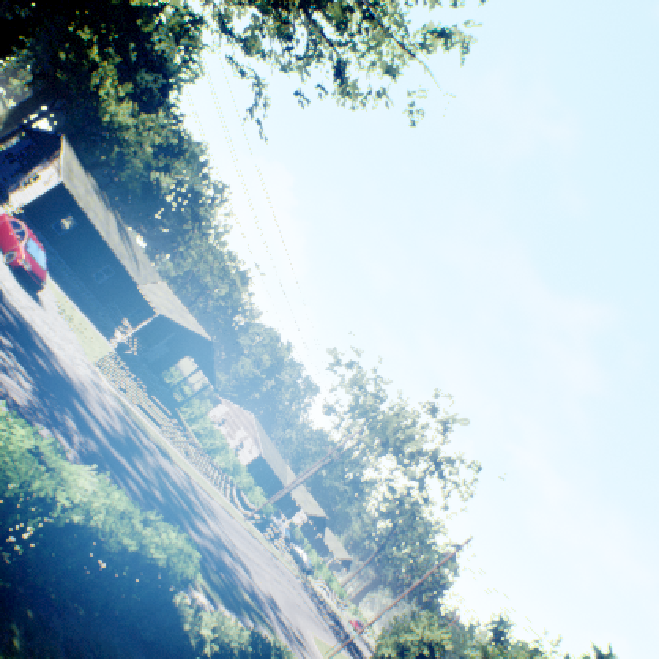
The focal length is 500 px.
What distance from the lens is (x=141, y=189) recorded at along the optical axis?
74.6m

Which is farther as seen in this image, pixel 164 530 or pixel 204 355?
pixel 204 355

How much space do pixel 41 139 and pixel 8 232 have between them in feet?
67.0

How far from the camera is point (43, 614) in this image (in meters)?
6.95

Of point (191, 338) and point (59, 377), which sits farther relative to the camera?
point (191, 338)

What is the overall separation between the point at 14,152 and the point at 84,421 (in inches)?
1299

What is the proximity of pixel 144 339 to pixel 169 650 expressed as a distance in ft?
126

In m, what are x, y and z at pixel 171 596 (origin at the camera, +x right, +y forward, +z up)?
(-3.12, 9.17, -5.28)

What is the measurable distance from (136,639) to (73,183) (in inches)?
1320

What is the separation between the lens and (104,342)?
3540cm

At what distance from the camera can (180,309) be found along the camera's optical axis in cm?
4407

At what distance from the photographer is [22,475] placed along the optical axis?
572cm

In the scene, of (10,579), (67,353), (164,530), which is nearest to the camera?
(10,579)

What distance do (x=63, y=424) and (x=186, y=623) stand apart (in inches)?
278

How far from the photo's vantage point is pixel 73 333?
2614 centimetres

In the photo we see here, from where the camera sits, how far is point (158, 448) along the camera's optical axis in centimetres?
2577

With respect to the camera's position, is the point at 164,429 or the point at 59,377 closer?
the point at 59,377

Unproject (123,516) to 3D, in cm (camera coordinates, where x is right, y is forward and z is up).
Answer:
(-357, 815, -326)

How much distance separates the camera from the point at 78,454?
13.4 metres

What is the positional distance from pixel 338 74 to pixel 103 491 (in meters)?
20.9

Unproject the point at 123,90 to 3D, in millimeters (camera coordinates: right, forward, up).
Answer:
(-28472, 70570, 32196)

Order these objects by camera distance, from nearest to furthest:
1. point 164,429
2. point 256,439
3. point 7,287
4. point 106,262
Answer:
point 7,287, point 164,429, point 106,262, point 256,439

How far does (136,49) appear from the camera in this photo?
264 ft
